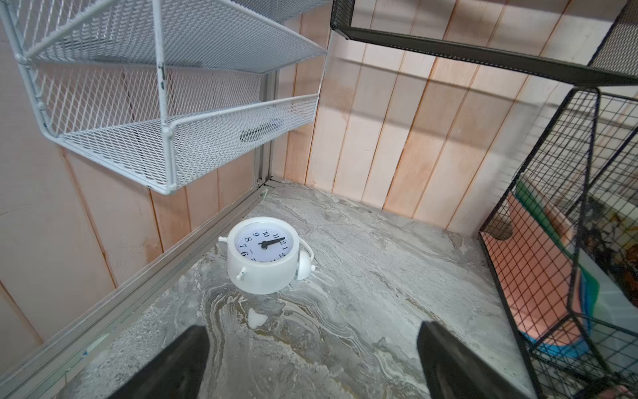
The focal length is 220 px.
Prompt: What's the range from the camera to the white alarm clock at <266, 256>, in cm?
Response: Depth: 26 cm.

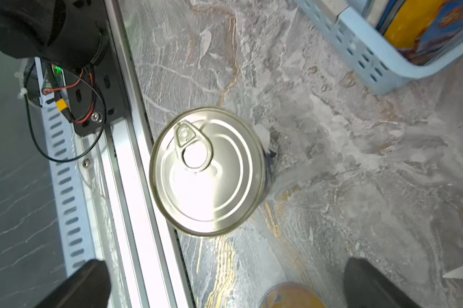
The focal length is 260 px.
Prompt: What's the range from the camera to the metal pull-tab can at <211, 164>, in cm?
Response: Depth: 16 cm.

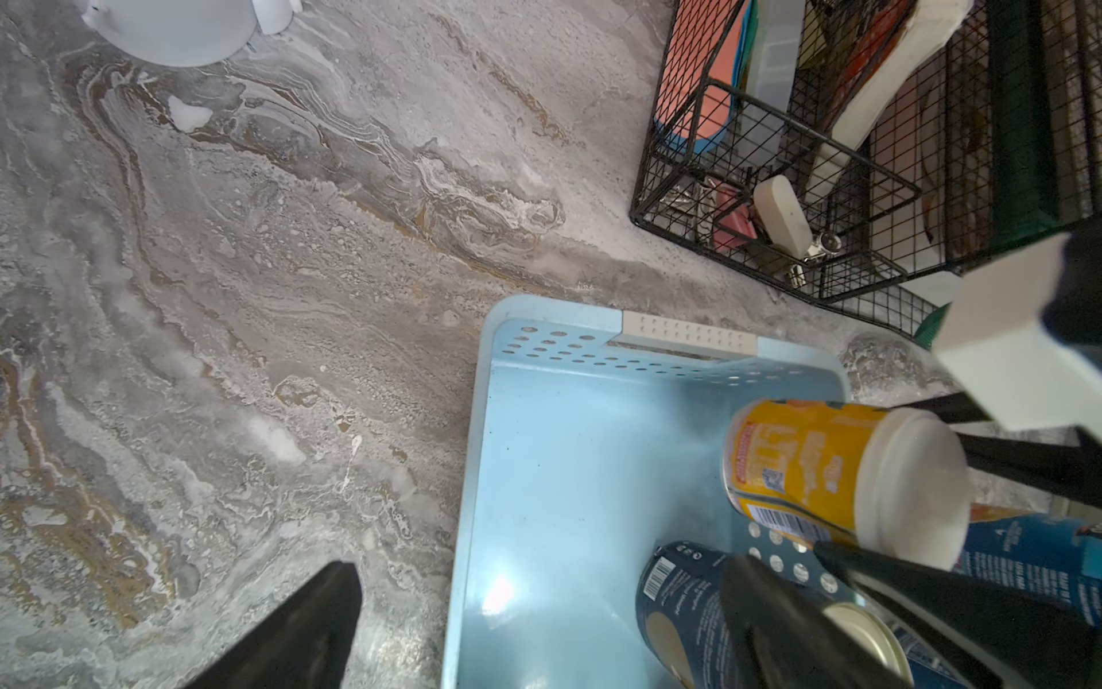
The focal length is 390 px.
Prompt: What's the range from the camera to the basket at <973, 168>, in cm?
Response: Depth: 27 cm.

